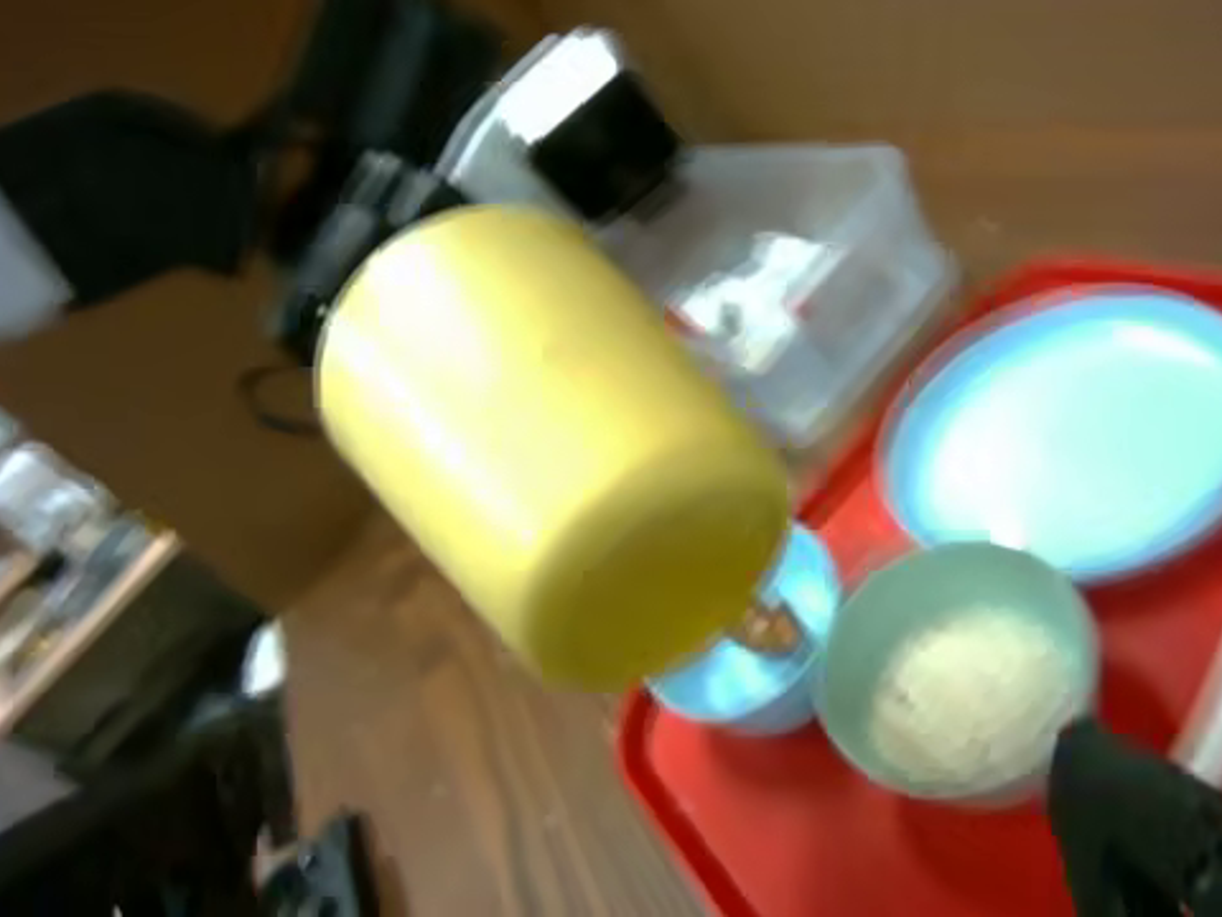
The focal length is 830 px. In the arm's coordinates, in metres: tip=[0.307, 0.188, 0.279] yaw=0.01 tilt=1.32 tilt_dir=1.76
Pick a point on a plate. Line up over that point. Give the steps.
Plate: at (1085, 431)
Spot straight below the gripper: below the picture
Offset right in the picture ≈ 0.079 m
Offset up in the picture ≈ 0.282 m
Picture right, in the arm's axes = (cos(yaw), sin(yaw)) = (cos(0.01), sin(0.01)) = (1.000, 0.010)
Picture up, in the arm's axes = (-sin(yaw), cos(yaw)) = (-0.010, 1.000)
Move = offset right · picture right + offset up · picture up = 0.079 · (1.000, 0.010) + 0.282 · (-0.010, 1.000) = (0.076, 0.283) m
Goal = tip + move = (0.307, 0.188) + (0.076, 0.283) = (0.383, 0.471) m
Length of the move = √(0.076² + 0.283²) = 0.293 m
Lined up before moving (within 0.02 m)? 0.293 ≥ 0.02, so no
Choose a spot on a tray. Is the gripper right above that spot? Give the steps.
Tray: at (798, 841)
Spot straight below the gripper: below the picture
Offset right in the picture ≈ -0.117 m
Offset up in the picture ≈ 0.120 m
Picture right, in the arm's axes = (cos(yaw), sin(yaw)) = (cos(0.01), sin(0.01)) = (1.000, 0.010)
Picture up, in the arm's axes = (-sin(yaw), cos(yaw)) = (-0.010, 1.000)
Move = offset right · picture right + offset up · picture up = -0.117 · (1.000, 0.010) + 0.120 · (-0.010, 1.000) = (-0.118, 0.119) m
Goal = tip + move = (0.307, 0.188) + (-0.118, 0.119) = (0.189, 0.307) m
Length of the move = √((-0.118)² + 0.119²) = 0.168 m
Lined up (within 0.02 m)? 0.168 ≥ 0.02, so no
